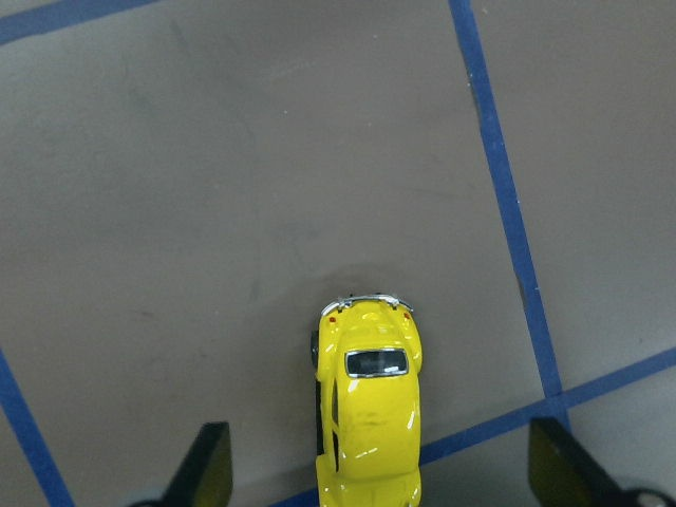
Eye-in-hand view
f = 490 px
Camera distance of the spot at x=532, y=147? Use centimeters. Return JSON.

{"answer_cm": 22.9}

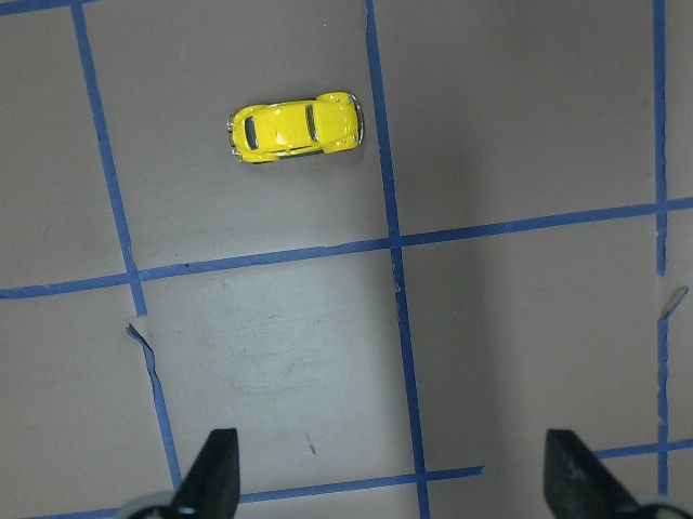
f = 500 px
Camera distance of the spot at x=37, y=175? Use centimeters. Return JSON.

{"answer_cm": 44.3}

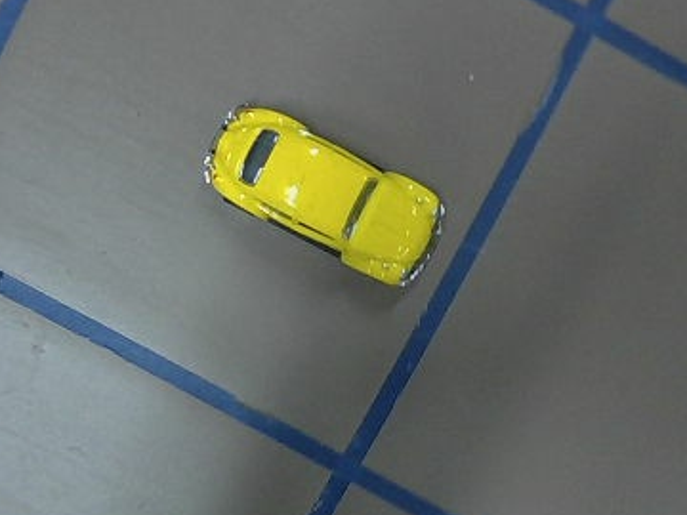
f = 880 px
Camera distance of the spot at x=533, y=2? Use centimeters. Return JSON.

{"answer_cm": 41.7}

